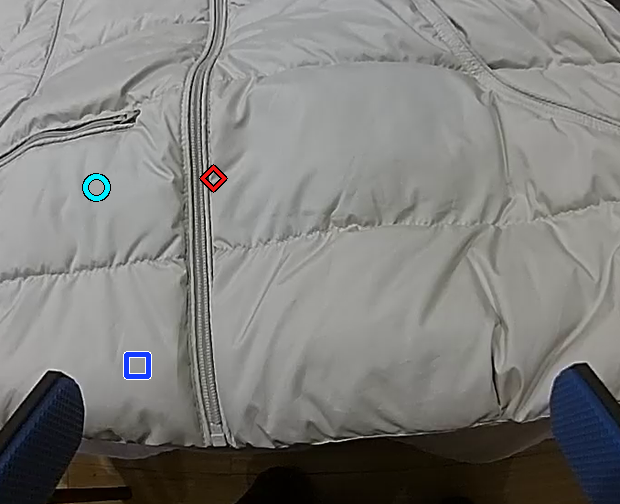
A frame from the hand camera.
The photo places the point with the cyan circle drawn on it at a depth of 14 inches.
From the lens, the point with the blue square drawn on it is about 12 inches away.
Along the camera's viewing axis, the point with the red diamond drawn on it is 13 inches out.
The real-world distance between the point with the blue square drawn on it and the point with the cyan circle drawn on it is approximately 5 inches.
